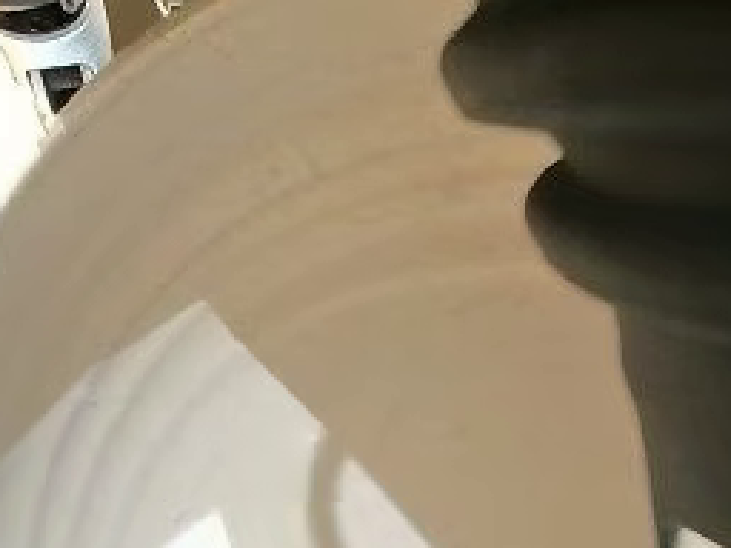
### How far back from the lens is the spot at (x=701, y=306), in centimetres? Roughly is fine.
approximately 6 cm

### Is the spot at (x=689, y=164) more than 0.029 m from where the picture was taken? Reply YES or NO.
YES

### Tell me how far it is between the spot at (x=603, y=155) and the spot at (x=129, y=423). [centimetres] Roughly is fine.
approximately 8 cm

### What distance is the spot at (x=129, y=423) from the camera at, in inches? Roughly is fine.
approximately 5 in

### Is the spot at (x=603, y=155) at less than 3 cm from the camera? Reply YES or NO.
NO

